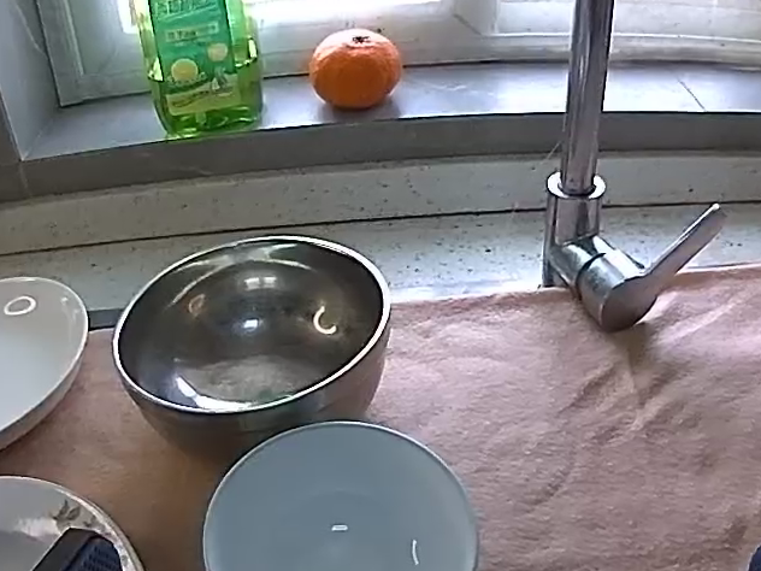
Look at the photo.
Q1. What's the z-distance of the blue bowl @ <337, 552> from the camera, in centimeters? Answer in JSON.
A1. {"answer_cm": 31.2}

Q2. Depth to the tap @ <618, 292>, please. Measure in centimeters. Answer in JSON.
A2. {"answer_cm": 43.9}

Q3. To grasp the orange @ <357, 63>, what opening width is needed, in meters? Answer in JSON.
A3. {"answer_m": 0.075}

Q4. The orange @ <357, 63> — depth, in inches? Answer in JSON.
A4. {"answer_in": 22.1}

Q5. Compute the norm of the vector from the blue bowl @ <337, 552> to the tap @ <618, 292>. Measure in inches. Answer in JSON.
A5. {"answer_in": 9.1}

